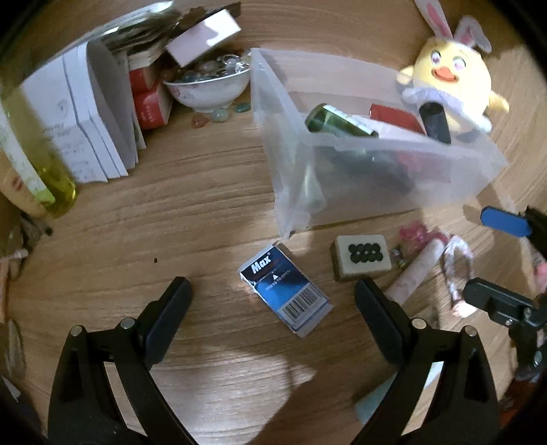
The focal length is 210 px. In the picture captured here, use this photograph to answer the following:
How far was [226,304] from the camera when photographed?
113 millimetres

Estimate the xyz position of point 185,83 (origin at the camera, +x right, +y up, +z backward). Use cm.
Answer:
(-8.4, 13.2, -15.7)

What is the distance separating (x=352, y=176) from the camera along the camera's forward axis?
94 millimetres

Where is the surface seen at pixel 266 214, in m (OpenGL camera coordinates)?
(-0.005, 0.005, -0.147)

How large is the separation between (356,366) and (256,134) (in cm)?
20.9

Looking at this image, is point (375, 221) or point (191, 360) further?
point (375, 221)

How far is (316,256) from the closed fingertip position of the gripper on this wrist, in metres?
0.031

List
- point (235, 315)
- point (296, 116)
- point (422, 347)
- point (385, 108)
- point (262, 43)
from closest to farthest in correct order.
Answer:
1. point (422, 347)
2. point (296, 116)
3. point (235, 315)
4. point (385, 108)
5. point (262, 43)

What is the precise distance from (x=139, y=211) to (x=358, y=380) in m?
0.194

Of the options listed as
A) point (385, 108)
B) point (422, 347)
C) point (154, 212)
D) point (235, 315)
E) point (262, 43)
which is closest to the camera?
point (422, 347)

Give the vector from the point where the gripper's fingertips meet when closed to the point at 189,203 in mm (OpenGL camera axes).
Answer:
(-63, 48, -19)

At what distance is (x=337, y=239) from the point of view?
12.2 centimetres

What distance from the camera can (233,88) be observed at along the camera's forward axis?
182 mm

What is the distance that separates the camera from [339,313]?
0.370 feet

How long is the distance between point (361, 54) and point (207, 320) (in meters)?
0.403

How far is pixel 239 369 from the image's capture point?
93mm

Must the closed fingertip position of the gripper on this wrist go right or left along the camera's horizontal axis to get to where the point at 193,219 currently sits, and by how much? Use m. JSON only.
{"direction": "left", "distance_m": 0.056}

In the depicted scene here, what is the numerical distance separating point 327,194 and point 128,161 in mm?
175

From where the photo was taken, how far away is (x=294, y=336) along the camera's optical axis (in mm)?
105

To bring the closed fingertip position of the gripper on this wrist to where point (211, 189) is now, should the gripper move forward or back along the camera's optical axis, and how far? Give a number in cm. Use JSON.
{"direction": "forward", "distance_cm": 2.6}

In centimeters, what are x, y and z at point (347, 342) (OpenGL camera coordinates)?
(4.4, -7.1, -10.3)

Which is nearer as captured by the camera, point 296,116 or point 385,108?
point 296,116

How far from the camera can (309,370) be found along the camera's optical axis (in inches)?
3.71

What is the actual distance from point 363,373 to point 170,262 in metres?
0.140

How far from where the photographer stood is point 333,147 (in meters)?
0.074

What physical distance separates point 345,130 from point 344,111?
4.90 inches
